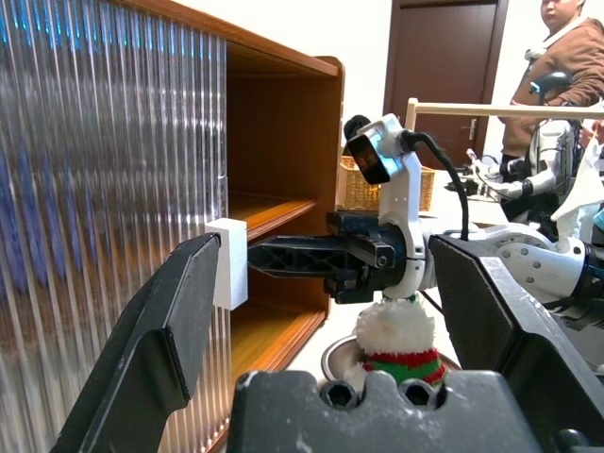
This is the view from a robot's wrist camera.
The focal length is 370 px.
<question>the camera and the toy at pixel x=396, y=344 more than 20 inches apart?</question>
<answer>no</answer>
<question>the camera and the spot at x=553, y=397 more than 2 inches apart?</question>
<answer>yes</answer>
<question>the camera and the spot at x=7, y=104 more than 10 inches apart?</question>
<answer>no</answer>
